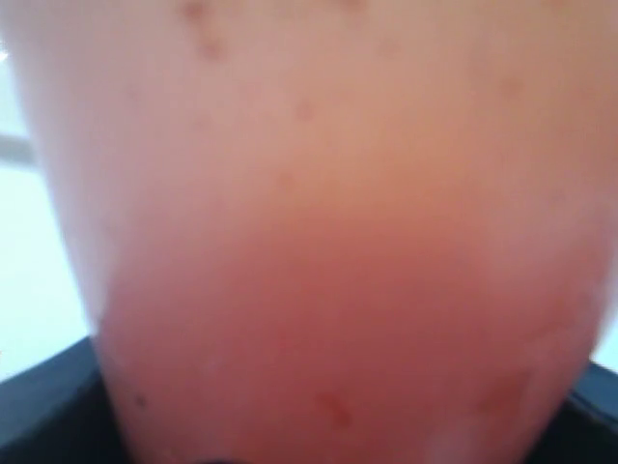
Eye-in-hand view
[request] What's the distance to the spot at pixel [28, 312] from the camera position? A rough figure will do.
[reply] 7 in
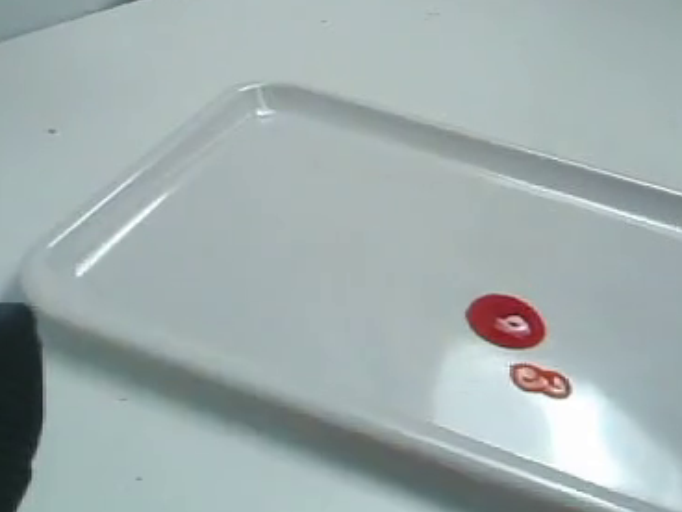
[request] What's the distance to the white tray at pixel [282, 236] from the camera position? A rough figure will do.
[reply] 15 in
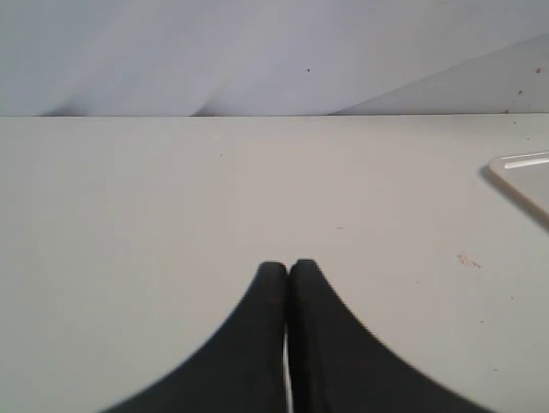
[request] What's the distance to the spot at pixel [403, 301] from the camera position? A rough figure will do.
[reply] 15 in
